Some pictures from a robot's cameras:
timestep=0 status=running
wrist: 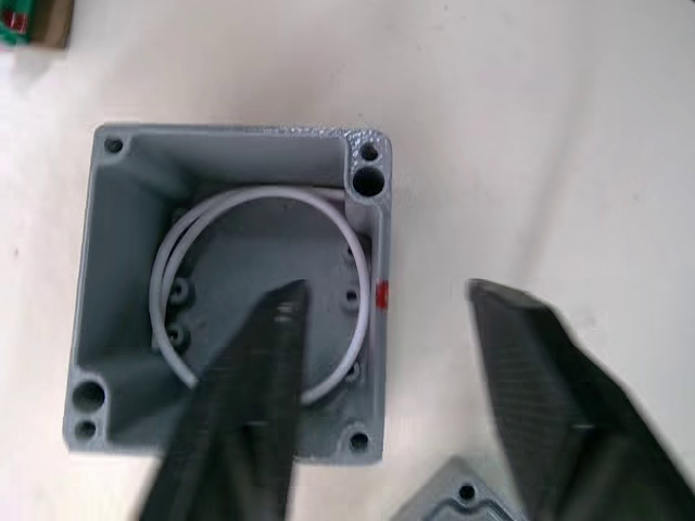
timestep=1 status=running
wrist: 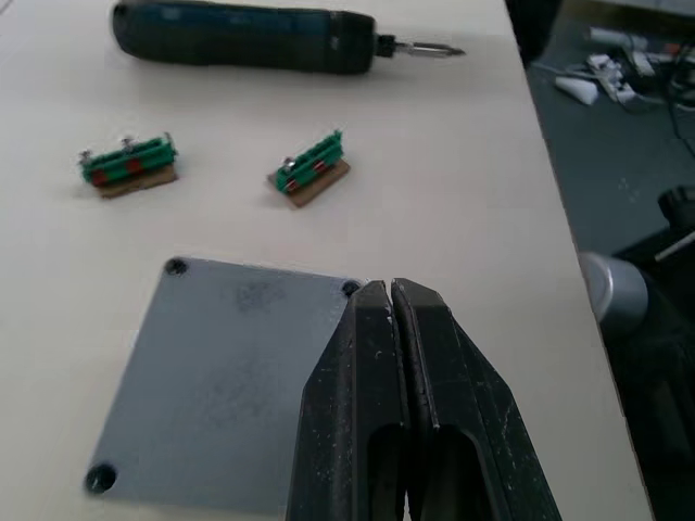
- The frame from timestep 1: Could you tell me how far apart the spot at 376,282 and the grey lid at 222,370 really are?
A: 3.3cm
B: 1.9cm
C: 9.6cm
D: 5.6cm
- D
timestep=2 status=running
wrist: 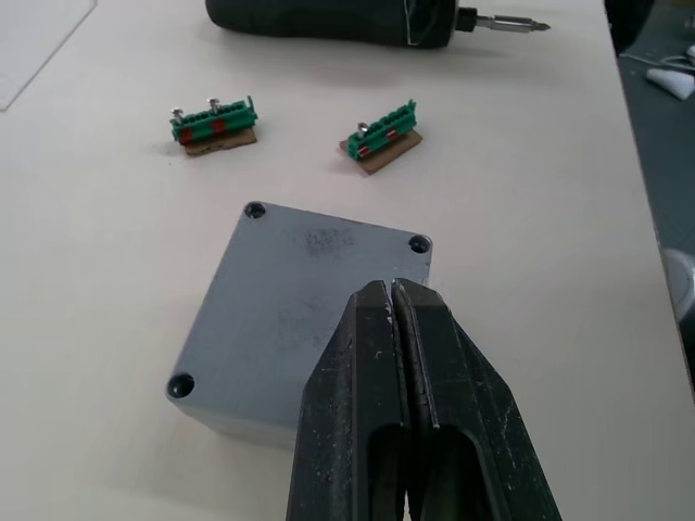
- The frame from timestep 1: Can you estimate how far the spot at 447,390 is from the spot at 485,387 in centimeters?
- 0.7cm
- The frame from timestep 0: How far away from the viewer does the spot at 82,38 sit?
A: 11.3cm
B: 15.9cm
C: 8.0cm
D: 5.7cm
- B
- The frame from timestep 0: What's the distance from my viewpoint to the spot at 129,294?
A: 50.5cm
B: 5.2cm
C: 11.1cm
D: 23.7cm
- C
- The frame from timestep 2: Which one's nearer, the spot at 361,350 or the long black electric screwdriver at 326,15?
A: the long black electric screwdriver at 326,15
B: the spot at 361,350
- B
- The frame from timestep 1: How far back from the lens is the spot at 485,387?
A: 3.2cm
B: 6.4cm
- B
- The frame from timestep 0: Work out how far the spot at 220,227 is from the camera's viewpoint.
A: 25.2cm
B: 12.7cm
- B
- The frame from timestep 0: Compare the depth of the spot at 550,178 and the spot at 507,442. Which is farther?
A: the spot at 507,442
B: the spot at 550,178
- B
